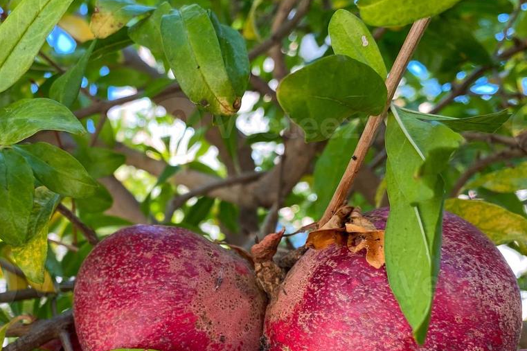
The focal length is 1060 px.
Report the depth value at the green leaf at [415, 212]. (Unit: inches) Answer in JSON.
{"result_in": 11.9}
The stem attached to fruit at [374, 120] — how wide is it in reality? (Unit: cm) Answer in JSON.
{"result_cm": 0.4}
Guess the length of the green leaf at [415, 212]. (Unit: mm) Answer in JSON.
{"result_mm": 63}
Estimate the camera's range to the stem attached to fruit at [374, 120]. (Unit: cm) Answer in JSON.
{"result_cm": 33.4}
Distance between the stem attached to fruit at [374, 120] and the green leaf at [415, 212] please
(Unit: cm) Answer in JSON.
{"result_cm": 4.6}
